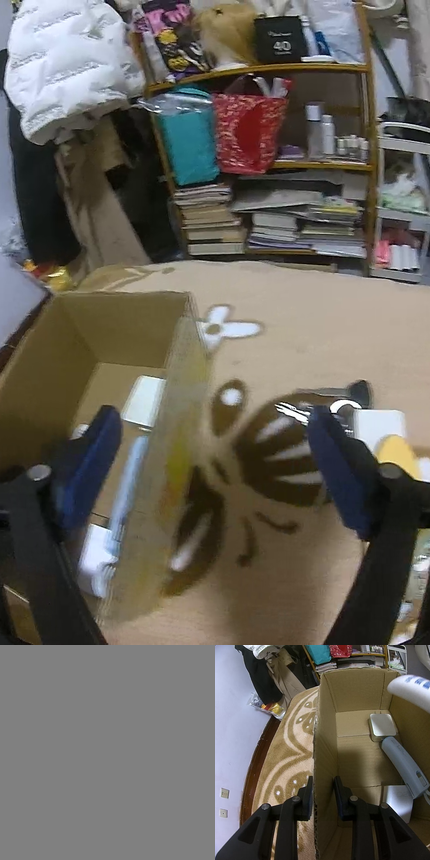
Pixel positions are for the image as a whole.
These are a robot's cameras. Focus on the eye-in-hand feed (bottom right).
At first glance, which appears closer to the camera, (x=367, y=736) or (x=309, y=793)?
(x=309, y=793)

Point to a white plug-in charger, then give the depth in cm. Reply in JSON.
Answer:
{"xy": [383, 725], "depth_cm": 15.5}

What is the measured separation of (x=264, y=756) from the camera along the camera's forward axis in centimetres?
95.4

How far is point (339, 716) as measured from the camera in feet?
0.71

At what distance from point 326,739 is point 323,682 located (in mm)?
95

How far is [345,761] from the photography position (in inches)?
6.99

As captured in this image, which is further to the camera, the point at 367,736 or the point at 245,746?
the point at 245,746

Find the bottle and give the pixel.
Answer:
(416,693)

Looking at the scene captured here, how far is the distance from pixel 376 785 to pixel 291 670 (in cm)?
101.2

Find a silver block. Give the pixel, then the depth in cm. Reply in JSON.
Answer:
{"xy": [397, 800], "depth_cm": 9.9}

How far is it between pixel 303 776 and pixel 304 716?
18.6 cm

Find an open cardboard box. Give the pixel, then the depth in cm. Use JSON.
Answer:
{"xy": [358, 691], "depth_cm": 16.2}

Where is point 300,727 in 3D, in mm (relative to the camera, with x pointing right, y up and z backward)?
(-63, 70, -279)

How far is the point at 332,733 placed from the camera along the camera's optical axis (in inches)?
6.04

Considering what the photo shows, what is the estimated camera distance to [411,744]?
124 millimetres

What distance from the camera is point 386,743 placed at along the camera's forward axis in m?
0.15

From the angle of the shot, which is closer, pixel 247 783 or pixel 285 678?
pixel 285 678

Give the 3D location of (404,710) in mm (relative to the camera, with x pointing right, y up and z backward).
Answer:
(145, 75, -123)

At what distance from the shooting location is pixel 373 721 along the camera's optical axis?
16.4cm

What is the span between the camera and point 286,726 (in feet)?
1.02

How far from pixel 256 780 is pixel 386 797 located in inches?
42.59
